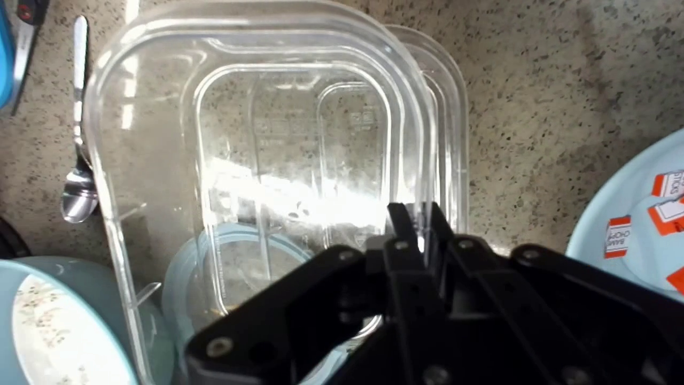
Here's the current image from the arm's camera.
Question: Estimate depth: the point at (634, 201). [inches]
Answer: 10.4 in

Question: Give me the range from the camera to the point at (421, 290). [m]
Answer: 0.097 m

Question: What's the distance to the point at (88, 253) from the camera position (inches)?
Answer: 15.9 in

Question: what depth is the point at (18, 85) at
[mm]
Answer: 369 mm

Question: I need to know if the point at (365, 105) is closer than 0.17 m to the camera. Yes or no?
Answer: No

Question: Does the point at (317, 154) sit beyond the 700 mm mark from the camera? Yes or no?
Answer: No

